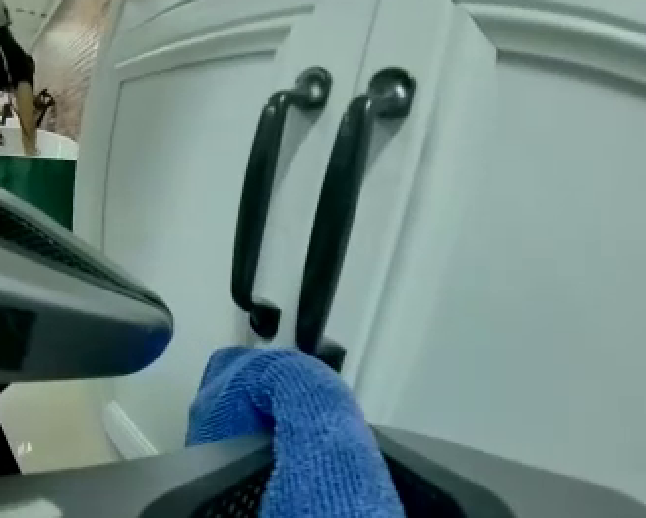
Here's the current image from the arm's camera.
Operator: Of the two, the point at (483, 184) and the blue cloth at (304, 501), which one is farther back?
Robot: The point at (483, 184)
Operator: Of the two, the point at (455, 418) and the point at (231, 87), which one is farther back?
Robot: The point at (231, 87)
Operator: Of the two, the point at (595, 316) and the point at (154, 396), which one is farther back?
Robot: The point at (154, 396)
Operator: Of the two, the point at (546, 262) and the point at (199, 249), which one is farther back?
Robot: The point at (199, 249)
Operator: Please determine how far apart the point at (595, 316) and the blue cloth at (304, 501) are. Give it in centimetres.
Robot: About 10.2 cm
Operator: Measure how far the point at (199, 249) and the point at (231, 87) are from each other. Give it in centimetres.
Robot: About 9.6 cm
